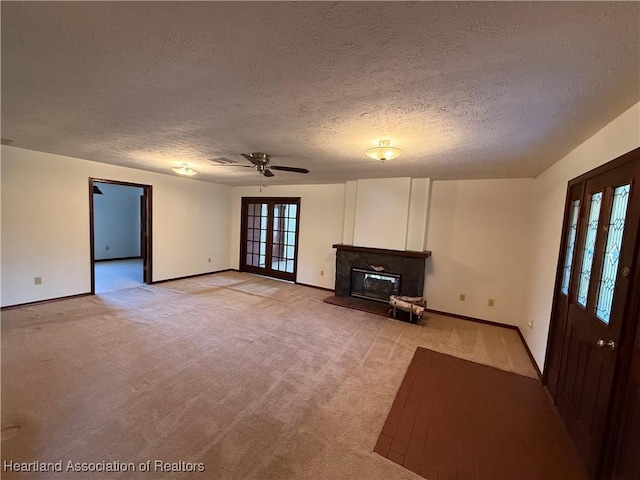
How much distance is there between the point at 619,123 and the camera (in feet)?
5.62

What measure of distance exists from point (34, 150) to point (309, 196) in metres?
4.39

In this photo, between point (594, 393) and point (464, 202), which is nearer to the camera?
point (594, 393)

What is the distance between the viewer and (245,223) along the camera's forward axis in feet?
23.0

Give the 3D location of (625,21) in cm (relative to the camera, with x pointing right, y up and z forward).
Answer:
(111, 80, 96)

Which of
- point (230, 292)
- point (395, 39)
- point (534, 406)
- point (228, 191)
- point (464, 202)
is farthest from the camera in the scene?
point (228, 191)

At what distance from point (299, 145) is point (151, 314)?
3200 mm

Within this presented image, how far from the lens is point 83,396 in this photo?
2.09m

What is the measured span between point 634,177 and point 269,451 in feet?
8.98

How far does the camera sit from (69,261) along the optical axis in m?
4.23

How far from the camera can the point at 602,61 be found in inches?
47.3

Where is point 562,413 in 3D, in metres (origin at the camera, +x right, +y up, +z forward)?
(1.94, -1.39, 2.12)

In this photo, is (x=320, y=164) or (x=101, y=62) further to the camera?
(x=320, y=164)

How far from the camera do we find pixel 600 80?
4.43 feet

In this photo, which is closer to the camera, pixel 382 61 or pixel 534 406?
pixel 382 61

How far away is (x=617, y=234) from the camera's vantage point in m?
1.66

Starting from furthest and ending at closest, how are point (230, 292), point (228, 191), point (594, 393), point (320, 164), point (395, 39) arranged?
point (228, 191) > point (230, 292) > point (320, 164) > point (594, 393) > point (395, 39)

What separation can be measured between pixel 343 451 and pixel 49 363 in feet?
9.26

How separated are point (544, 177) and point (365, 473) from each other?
152 inches

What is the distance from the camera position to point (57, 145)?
11.0 feet

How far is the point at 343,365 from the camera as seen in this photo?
2760 mm

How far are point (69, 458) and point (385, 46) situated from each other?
2.84 meters

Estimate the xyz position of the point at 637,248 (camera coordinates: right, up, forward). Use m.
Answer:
(1.72, -0.05, 1.43)
